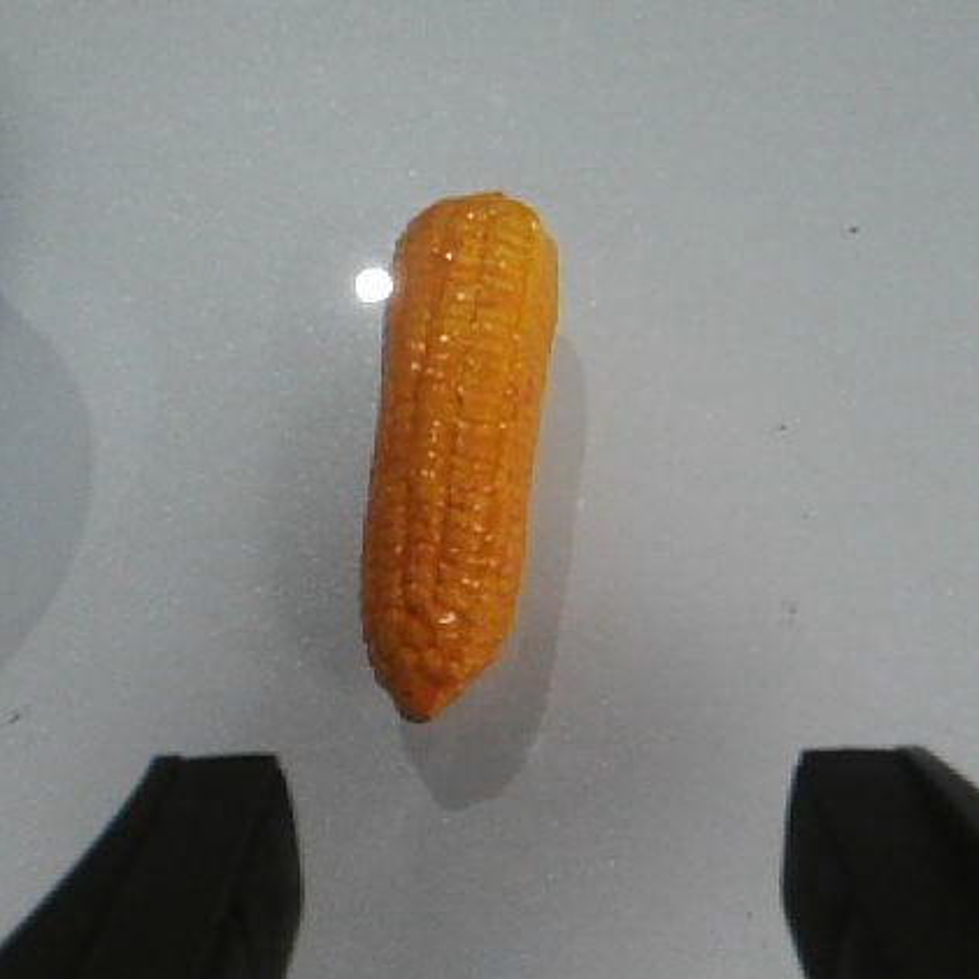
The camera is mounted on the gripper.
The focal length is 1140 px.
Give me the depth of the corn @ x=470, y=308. 0.278m.
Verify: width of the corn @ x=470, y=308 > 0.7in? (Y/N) Y
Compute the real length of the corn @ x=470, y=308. around 0.132m
